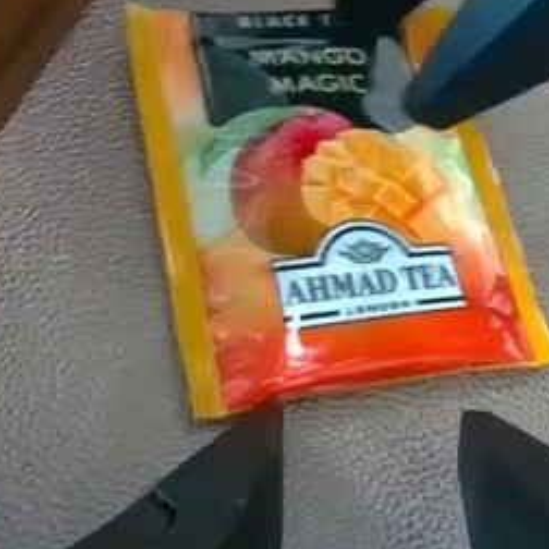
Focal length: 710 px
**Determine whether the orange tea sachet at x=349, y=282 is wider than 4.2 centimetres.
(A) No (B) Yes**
(B) Yes

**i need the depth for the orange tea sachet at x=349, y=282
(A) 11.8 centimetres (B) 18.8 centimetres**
(A) 11.8 centimetres

